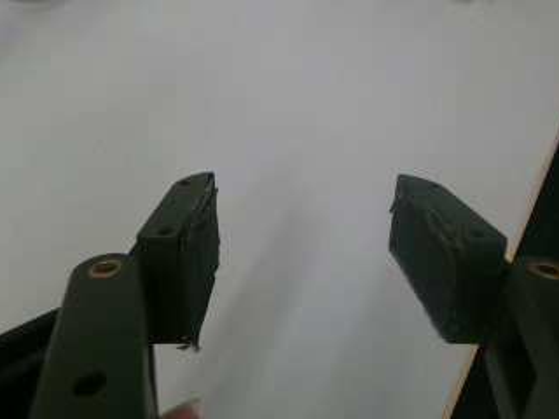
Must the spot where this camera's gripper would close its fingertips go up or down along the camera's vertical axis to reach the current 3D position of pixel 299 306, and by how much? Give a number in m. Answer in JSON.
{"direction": "down", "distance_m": 0.045}

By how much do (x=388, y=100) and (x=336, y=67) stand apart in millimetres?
32

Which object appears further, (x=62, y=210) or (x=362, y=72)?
(x=362, y=72)

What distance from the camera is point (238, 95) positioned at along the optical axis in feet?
0.610

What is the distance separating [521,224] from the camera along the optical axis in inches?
7.12

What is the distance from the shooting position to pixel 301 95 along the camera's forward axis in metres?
0.190

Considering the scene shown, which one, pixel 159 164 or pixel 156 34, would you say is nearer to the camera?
pixel 159 164

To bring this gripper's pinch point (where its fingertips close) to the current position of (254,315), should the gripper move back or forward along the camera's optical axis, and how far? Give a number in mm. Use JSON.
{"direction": "forward", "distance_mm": 46}

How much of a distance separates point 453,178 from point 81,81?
0.185 m

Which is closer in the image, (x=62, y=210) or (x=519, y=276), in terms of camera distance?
(x=519, y=276)

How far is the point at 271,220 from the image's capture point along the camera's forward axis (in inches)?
6.58

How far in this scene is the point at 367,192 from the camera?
17.6cm

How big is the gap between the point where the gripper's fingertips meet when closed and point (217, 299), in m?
0.069

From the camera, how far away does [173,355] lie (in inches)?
5.74

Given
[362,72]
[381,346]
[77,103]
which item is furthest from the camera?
[362,72]

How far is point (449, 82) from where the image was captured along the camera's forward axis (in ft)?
0.662

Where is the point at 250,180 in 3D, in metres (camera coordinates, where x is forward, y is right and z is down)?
(0.172, -0.013, -0.013)

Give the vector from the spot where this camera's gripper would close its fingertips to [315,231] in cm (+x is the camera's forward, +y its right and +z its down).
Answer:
(6.0, 1.1, 1.4)

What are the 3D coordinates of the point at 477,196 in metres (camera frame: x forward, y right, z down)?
(0.182, 0.096, -0.006)

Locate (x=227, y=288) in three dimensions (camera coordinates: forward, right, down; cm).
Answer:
(15.6, -2.1, 3.3)

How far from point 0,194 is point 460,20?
0.825 feet

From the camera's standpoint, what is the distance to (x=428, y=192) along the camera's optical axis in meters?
0.099

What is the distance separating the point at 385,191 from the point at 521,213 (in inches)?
2.69

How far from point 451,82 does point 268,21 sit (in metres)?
0.104

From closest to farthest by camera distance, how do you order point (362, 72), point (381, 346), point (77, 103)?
point (381, 346) → point (77, 103) → point (362, 72)

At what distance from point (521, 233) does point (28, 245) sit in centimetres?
22.1

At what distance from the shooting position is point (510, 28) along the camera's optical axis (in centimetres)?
21.9
